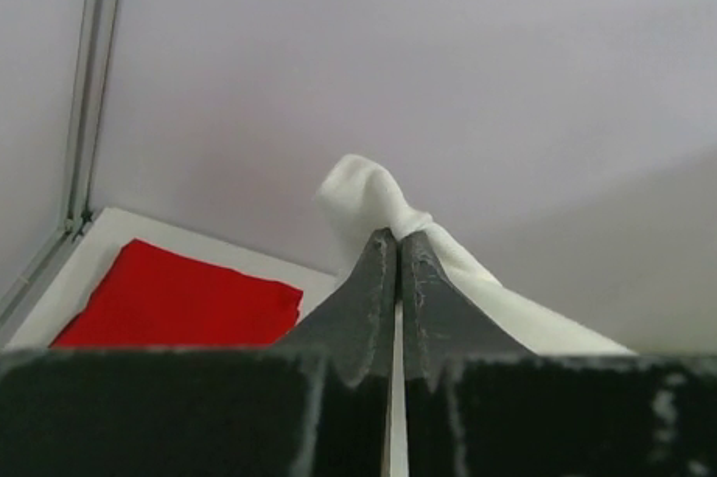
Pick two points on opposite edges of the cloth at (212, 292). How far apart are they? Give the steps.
Physical span ≈ 25.3 cm
Edges: (94, 292), (300, 292)
Apparent span = 300 − 94 = 206 px
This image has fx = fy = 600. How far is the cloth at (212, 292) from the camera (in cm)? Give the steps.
Depth = focal length × physical span / apparent span = 600 × 25.3 / 206 = 73.7 cm
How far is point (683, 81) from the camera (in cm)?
74.7
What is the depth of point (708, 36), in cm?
71.4
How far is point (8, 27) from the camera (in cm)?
54.6
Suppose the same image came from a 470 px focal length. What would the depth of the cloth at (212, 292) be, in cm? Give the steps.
Depth = focal length × physical span / apparent span = 470 × 25.3 / 206 = 57.7 cm
